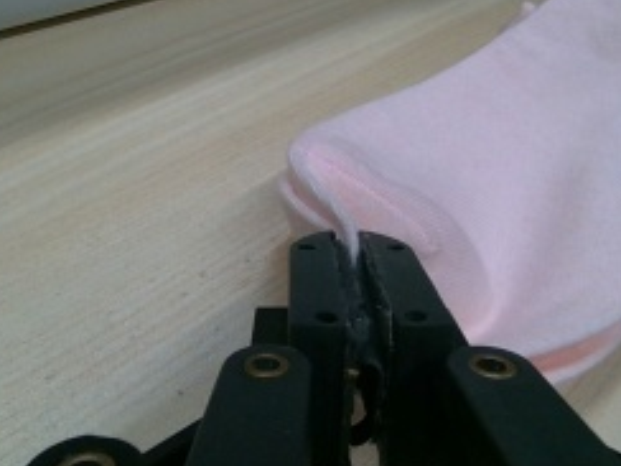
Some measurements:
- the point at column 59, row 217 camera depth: 131 millimeters.
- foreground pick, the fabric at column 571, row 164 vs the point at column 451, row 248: The point at column 451, row 248.
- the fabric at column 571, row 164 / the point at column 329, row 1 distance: 116 millimeters.
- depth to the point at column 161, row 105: 161 millimeters.
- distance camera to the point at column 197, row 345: 118 millimeters.
